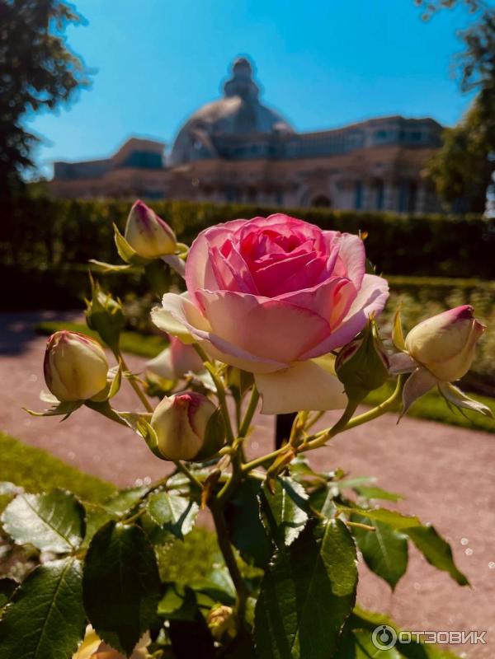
### depth from camera for the rose bloom located at (276,306)
Give it in metres. Digits only.
0.326

### Verify: width of the rose bloom located at (276,306) > 0.13 meters? True or false?
False.

### What's the depth of the rose petal located at (262,324) in this frame? Give it in metres. Digits only.
0.328

